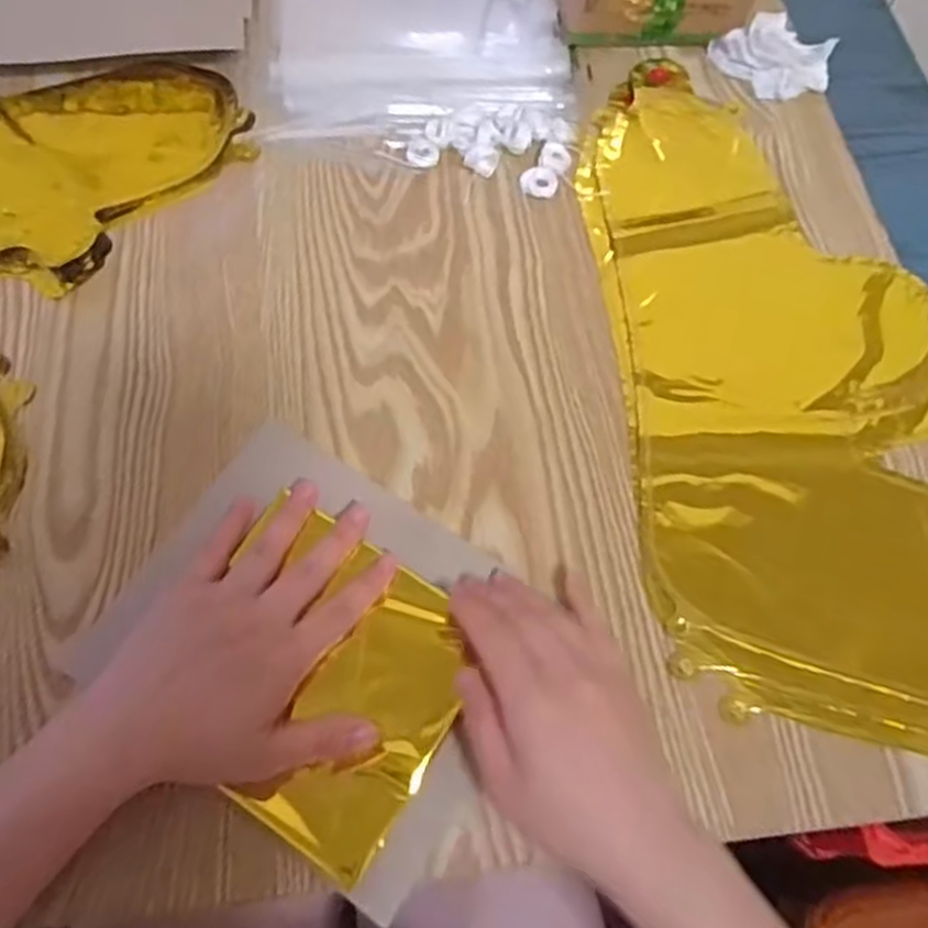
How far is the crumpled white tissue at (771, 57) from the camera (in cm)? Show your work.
Opposite edges: (706, 52), (833, 52)
True span ≈ 8.9 cm
Span in the image = 833 − 706 = 127 px
Focal length ≈ 850 px
Distance = focal length × true span / span in the image = 850 × 8.9 / 127 = 59.6 cm
